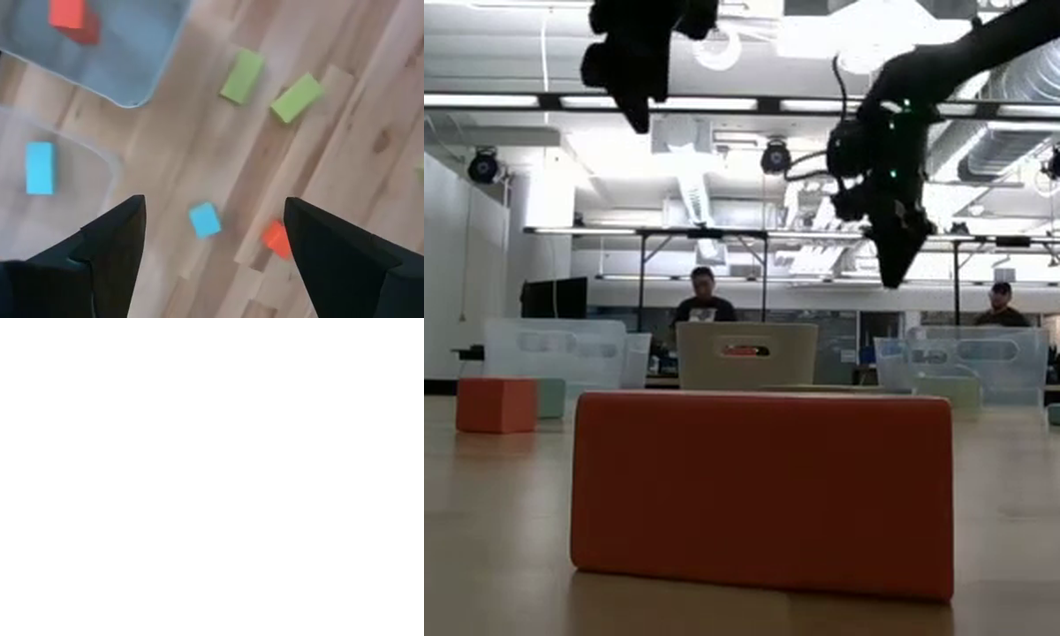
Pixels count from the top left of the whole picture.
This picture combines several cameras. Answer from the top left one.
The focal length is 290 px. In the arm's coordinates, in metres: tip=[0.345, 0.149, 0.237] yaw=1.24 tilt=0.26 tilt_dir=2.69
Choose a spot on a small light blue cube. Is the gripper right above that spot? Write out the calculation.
Small light blue cube: pixel (203, 219)
Going straight down, the gripper lands at: (200, 160)
Gap right in the image ≈ 0.002 m
Gap up in the image ≈ -0.068 m
Image right, in the arm's axes = (cos(yaw), sin(yaw)) = (cos(1.24), sin(1.24)) = (0.325, 0.946)
Image up, in the arm's axes = (-sin(yaw), cos(yaw)) = (-0.946, 0.325)
Move = gap right × image right + gap up × image up = 0.002 × (0.325, 0.946) + (-0.068) × (-0.946, 0.325) = (0.065, -0.020) m
Goal = tip + move = (0.345, 0.149) + (0.065, -0.020) = (0.410, 0.129) m
Length of the move = √(0.065² + (-0.020)²) = 0.068 m
Lined up (within 0.02 m)? 0.068 ≥ 0.02, so no
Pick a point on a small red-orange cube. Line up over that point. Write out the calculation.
Small red-orange cube: pixel (275, 238)
Going straight down, the gripper lands at: (200, 160)
Gap right in the image ≈ 0.089 m
Gap up in the image ≈ -0.093 m
Image right, in the arm's axes = (cos(yaw), sin(yaw)) = (cos(1.24), sin(1.24)) = (0.325, 0.946)
Image up, in the arm's axes = (-sin(yaw), cos(yaw)) = (-0.946, 0.325)
Move = gap right × image right + gap up × image up = 0.089 × (0.325, 0.946) + (-0.093) × (-0.946, 0.325) = (0.117, 0.054) m
Goal = tip + move = (0.345, 0.149) + (0.117, 0.054) = (0.462, 0.203) m
Length of the move = √(0.117² + 0.054²) = 0.129 m
Lined up to begin with (within 0.02 m)? 0.129 ≥ 0.02, so no
